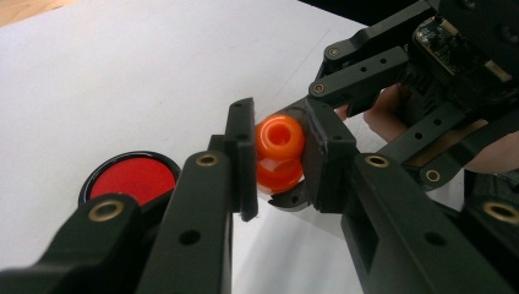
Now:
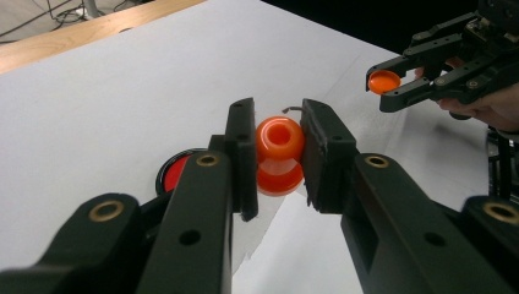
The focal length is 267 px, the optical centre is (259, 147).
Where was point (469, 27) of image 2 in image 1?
moved
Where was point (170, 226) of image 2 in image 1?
on the gripper
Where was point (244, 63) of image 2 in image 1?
[198, 44]
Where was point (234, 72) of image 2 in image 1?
[186, 56]
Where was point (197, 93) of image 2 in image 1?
[141, 83]
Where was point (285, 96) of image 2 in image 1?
[246, 81]
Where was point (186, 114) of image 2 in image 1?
[126, 109]
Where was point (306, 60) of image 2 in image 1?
[270, 38]
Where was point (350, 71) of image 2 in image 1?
[319, 48]
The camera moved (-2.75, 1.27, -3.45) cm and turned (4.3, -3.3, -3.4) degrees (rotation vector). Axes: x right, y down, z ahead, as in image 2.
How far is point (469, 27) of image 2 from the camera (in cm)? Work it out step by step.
In image 1: it moved, so can't triangulate
Estimated depth ≈ 23.3 cm
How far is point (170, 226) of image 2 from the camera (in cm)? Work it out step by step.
In image 1: it moves with the camera, so can't triangulate
Estimated depth ≈ 5.3 cm
